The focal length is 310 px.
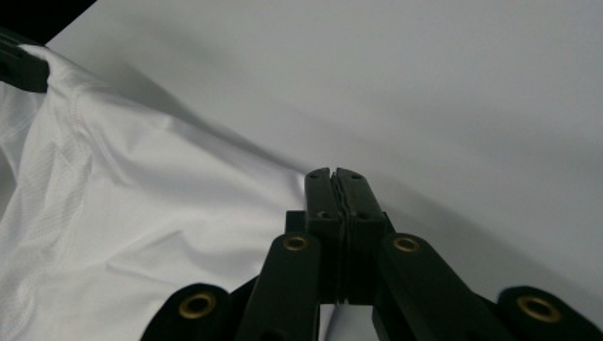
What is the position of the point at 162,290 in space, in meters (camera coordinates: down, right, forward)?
(0.058, -0.067, 0.149)

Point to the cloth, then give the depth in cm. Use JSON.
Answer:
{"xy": [142, 213], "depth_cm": 16.8}

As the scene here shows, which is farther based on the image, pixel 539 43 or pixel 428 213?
pixel 539 43

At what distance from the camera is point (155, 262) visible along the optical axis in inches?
6.30

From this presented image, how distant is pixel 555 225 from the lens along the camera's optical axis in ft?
0.363

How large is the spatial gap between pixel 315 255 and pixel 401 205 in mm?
78

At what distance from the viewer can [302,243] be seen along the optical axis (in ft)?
0.235

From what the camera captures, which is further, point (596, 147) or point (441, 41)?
point (441, 41)

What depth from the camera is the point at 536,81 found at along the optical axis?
0.141m

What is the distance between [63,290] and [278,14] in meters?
0.236

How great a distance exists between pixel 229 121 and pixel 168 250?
0.086 meters

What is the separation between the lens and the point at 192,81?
0.774 feet

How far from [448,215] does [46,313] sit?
0.717 ft

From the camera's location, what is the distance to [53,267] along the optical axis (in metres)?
0.180

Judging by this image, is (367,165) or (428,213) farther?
(367,165)

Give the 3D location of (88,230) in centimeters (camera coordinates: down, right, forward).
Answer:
(3.5, -12.4, 18.0)

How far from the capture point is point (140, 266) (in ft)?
0.533

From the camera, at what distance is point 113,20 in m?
0.366
